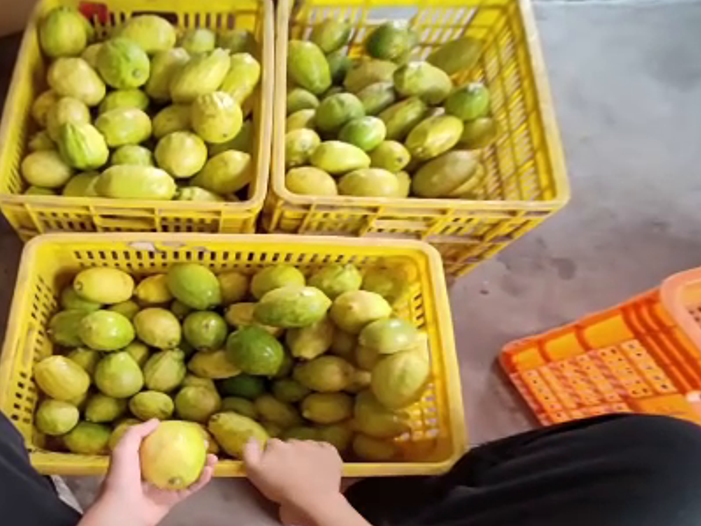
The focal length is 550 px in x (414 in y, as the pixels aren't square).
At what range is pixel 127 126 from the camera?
2.352 ft

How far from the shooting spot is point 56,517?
333 millimetres

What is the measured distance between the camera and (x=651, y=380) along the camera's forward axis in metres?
0.742

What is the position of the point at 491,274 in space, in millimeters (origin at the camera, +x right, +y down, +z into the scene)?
(206, 36, 1016)

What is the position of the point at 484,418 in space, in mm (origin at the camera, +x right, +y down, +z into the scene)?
(194, 313, 892)

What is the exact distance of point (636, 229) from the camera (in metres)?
1.159

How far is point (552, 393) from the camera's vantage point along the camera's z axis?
856 mm

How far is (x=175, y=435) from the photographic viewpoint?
413mm

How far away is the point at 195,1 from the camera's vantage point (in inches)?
34.97

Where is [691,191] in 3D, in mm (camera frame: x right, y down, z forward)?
(536, -132, 1236)

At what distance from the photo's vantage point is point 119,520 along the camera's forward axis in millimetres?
338

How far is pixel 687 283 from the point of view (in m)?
0.698
